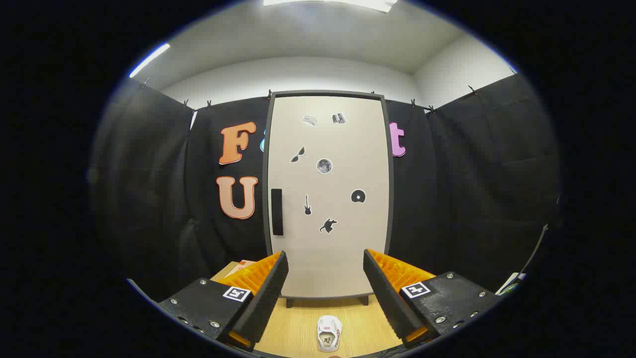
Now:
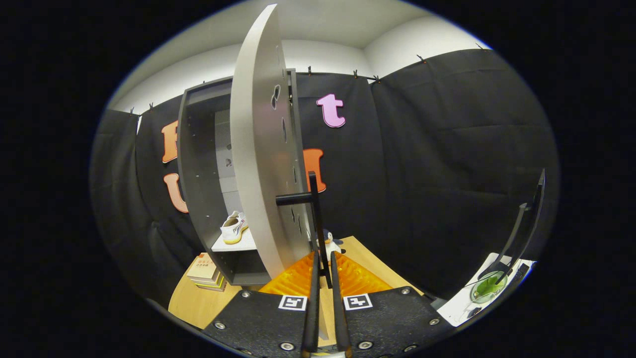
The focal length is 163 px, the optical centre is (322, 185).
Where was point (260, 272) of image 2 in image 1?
hidden
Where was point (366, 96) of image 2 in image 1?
[423, 126]
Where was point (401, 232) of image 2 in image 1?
[441, 259]
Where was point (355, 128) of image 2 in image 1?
[413, 158]
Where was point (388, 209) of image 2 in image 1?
[434, 237]
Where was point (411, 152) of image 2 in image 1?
[461, 184]
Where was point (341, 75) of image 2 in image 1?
[400, 103]
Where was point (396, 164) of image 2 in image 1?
[447, 194]
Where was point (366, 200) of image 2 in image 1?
[416, 226]
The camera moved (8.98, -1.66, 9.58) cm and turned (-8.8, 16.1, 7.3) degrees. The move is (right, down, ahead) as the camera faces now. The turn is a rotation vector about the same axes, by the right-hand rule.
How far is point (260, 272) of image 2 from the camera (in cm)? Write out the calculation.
Same point in image 1: hidden, so can't triangulate
Estimated depth ≈ 50.7 cm
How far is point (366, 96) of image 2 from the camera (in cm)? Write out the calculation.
Same point in image 1: (423, 126)
Lens distortion: too large to triangulate
Estimated depth ≈ 96.1 cm
